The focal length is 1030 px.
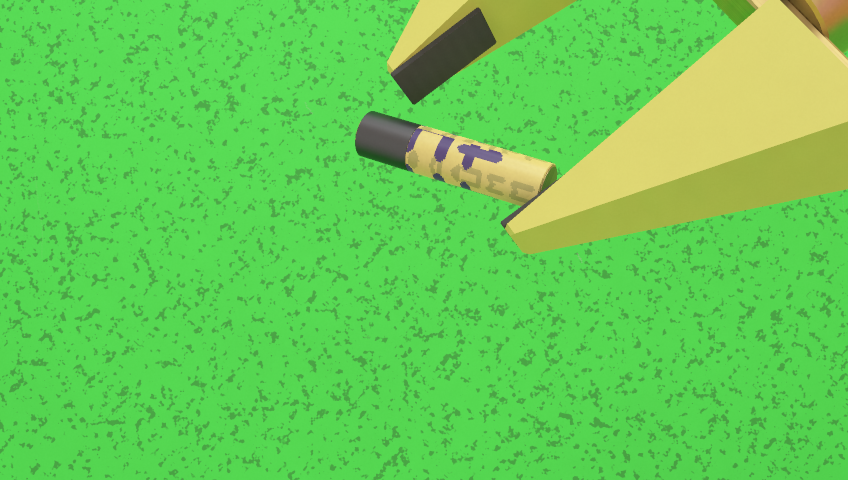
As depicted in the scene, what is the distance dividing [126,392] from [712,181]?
29.0cm

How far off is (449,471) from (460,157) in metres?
0.225

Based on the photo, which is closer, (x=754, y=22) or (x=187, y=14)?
(x=754, y=22)

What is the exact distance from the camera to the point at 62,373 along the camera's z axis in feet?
1.370

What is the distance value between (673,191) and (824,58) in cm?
3.6

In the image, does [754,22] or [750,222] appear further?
[750,222]

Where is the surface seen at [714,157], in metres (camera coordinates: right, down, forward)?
(0.054, -0.015, 0.190)

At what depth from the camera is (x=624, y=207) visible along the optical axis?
202 millimetres

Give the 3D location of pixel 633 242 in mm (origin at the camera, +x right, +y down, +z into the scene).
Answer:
(86, 1, 424)

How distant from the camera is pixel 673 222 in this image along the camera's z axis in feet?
0.710

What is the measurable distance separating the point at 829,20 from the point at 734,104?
0.027 m

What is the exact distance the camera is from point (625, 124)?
19.9cm

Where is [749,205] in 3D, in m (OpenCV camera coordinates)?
(0.068, -0.007, 0.215)

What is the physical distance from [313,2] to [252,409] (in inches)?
6.76

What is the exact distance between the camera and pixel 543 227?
205mm

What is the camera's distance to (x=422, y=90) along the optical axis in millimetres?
234

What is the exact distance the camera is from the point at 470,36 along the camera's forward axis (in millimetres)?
228

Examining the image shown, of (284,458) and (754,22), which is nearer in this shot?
(754,22)

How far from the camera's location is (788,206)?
0.426m

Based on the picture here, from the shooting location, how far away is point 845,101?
181 millimetres

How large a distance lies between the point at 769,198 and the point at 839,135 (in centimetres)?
2.9
